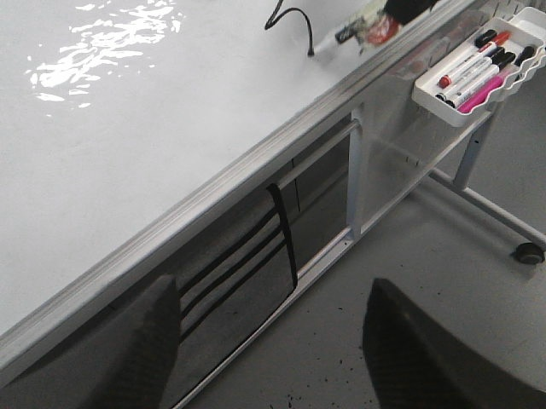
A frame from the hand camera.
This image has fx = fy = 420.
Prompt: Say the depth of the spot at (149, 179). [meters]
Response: 0.316 m

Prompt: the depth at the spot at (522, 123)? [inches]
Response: 56.9 in

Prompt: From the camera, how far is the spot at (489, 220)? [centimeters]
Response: 125.2 cm

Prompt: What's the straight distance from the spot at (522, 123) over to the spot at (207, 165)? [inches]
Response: 56.7 in

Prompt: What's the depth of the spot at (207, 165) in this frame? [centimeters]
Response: 33.8 cm

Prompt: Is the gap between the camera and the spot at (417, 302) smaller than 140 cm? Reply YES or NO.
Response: YES

